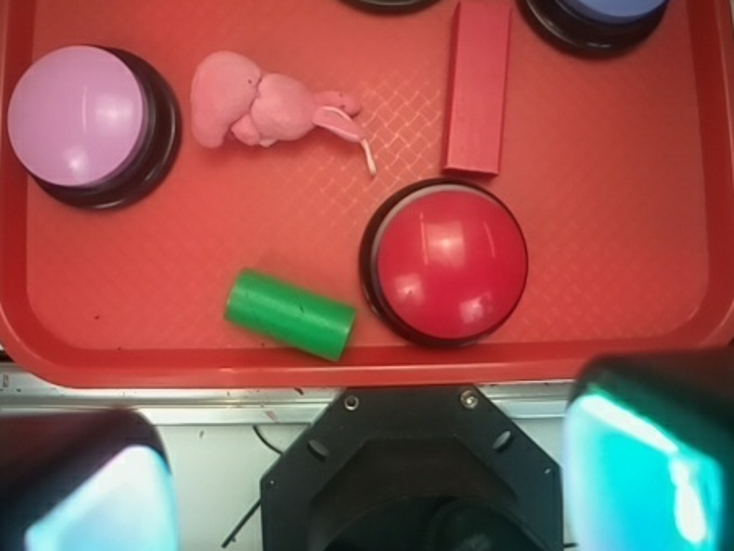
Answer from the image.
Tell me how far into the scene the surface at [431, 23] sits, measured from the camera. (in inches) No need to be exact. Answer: 11
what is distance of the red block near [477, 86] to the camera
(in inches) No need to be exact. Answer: 11
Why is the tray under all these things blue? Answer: The tray isn't blue; it's red.
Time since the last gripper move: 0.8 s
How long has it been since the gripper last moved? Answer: 0.8 s
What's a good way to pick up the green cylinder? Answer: Grip it across its curved sides.
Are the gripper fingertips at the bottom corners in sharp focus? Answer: No, they look blurry, while the things on the tray are clearer.
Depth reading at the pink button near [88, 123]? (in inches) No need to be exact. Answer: 10
